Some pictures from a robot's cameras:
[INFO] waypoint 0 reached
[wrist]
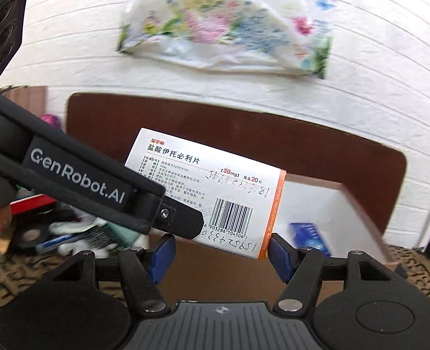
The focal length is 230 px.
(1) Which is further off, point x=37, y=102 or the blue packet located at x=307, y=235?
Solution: Point x=37, y=102 is farther.
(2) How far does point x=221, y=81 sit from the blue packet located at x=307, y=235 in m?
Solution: About 0.361 m, straight-line.
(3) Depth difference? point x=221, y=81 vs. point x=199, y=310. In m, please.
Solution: Looks like 0.408 m.
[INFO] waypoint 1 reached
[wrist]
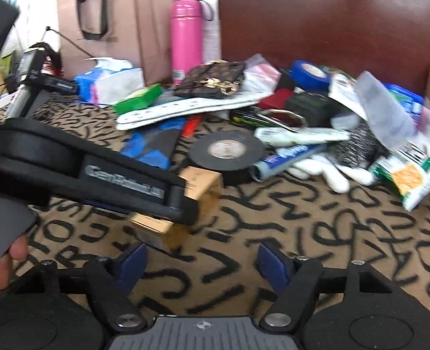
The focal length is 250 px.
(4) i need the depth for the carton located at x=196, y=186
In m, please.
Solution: I'd estimate 0.201 m.
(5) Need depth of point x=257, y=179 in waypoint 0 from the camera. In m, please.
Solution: It's roughly 0.139 m from the lens.
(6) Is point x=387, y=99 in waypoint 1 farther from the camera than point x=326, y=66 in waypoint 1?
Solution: No
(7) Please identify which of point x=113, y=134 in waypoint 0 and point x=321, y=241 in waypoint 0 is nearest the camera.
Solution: The closer one is point x=321, y=241 in waypoint 0.
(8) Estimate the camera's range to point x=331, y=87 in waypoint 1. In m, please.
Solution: I'd say 0.265 m.
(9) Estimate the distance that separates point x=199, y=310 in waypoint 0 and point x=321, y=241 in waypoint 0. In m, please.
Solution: About 0.417 m, straight-line.
